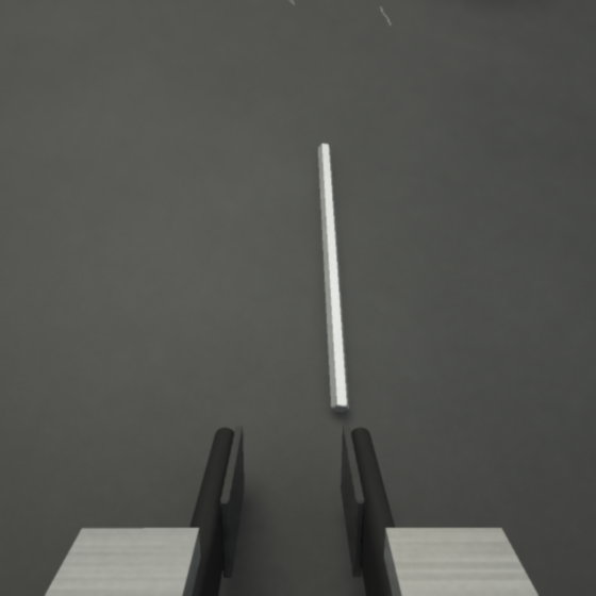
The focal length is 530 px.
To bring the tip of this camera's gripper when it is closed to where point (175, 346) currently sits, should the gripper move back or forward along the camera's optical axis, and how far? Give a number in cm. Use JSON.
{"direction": "forward", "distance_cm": 1.8}

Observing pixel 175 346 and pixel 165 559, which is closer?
pixel 165 559

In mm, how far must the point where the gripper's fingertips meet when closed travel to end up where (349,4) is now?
199

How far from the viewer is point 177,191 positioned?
0.459 feet

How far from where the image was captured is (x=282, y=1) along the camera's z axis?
8.38 inches

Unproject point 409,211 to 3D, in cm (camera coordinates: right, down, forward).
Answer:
(3.2, -2.5, 15.1)

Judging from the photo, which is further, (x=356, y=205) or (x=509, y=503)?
(x=356, y=205)

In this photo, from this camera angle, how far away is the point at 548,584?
0.318 ft

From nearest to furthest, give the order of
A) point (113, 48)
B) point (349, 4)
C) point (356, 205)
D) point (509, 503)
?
point (509, 503) → point (356, 205) → point (113, 48) → point (349, 4)

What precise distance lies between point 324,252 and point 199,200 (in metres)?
0.036

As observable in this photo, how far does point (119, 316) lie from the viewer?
0.376 feet

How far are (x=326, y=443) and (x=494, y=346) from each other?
0.050 m

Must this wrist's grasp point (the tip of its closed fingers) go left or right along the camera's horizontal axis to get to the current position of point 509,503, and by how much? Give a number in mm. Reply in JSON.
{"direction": "right", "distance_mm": 43}

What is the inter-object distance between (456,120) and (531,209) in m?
0.044

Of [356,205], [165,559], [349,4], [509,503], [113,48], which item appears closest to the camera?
[165,559]

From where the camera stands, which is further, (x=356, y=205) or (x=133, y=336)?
(x=356, y=205)

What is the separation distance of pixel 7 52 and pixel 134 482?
0.141 m

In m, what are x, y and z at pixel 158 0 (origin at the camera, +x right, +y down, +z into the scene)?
(-0.052, -0.110, 0.196)

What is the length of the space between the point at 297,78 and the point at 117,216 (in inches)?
3.44

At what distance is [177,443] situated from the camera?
101 mm

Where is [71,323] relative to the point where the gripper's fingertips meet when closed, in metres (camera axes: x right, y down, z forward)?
(-0.047, -0.023, 0.017)

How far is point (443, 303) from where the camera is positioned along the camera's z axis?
0.436 ft

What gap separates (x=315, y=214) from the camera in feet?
0.472

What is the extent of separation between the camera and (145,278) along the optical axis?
12.2cm

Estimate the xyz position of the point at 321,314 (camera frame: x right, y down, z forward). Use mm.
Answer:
(6, 4, 124)

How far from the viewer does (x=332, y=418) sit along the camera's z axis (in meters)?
0.109

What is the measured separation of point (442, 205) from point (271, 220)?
5.2 cm
